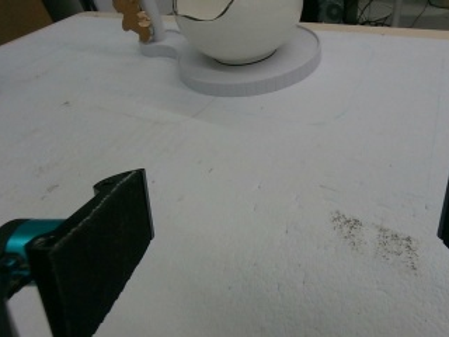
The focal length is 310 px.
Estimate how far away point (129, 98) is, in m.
0.329
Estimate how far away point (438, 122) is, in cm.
24.3
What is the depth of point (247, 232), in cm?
18.9
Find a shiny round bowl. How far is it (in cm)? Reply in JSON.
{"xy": [236, 30], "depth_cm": 27.6}
